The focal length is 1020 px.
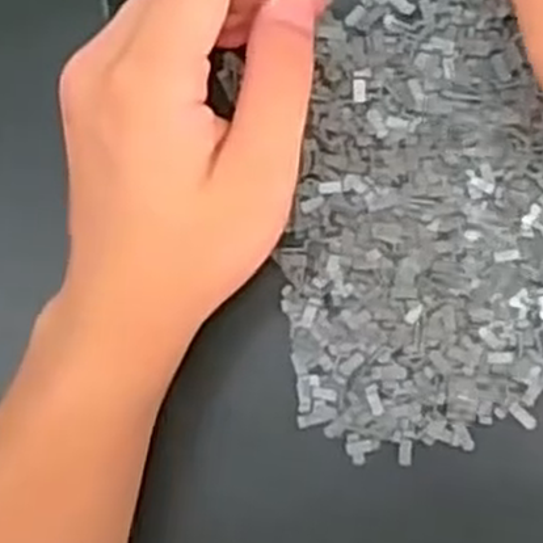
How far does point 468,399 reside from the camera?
1.222ft

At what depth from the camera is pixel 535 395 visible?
0.37 metres

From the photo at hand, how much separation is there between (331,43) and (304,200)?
59 millimetres

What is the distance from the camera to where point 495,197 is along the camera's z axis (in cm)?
37.5

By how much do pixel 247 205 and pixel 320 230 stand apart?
2.28 inches

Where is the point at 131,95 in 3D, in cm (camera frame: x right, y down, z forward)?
(-4.2, -5.3, 30.9)

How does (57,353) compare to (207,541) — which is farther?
(207,541)

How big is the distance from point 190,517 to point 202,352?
64 mm

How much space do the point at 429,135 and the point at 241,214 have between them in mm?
89

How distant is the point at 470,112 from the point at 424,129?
18 mm

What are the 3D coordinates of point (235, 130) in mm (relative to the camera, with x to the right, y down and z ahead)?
(-11, -45, 327)

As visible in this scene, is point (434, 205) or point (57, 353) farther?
point (434, 205)

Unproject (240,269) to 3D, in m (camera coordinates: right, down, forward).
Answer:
(-0.010, -0.001, 0.342)

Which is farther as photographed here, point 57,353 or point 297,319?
point 297,319

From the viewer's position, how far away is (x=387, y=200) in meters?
0.38

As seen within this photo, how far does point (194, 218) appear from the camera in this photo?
32.3 cm

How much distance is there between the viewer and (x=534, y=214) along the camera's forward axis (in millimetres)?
374

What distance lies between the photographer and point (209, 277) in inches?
13.24

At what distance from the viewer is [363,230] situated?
37.9cm

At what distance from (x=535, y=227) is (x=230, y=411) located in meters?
0.13

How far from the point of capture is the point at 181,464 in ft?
1.29
